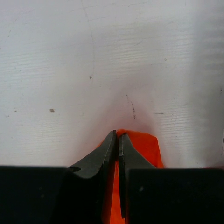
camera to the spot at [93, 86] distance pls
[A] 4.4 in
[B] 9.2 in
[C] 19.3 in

[B]

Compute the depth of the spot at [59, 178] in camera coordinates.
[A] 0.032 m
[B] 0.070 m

[A]

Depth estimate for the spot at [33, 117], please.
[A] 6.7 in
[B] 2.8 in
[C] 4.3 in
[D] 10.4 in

[D]

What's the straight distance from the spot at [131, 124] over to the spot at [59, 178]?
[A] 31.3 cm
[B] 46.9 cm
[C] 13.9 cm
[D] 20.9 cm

[D]

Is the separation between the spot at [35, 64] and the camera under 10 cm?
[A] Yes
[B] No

[B]

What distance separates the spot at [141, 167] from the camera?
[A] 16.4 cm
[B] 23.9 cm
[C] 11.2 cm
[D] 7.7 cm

[D]

